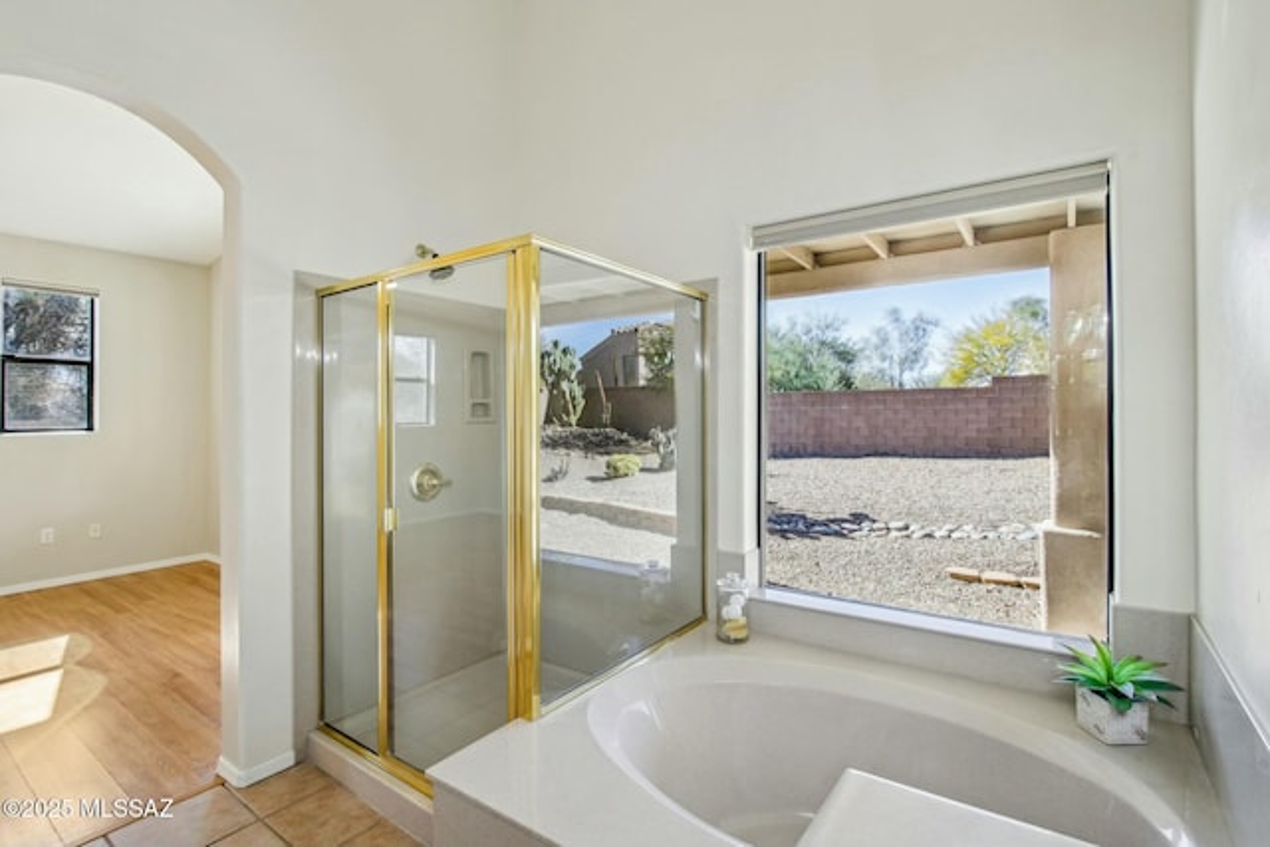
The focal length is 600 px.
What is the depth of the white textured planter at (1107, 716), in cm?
145.5
